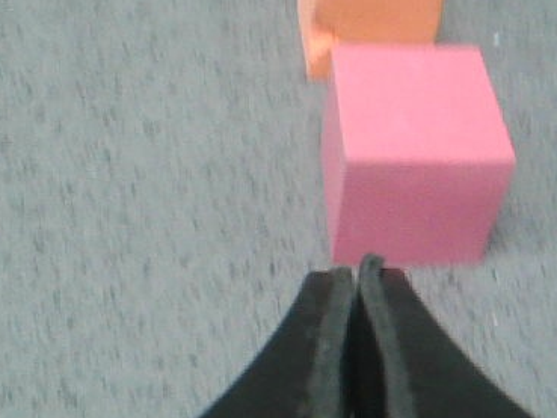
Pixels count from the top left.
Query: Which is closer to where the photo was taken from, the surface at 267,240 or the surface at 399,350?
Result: surface at 399,350
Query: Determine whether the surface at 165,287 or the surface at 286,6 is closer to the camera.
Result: surface at 165,287
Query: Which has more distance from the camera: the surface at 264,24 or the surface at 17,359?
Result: surface at 264,24
